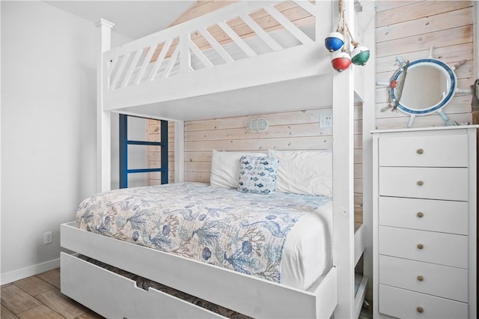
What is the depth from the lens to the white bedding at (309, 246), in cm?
106.1
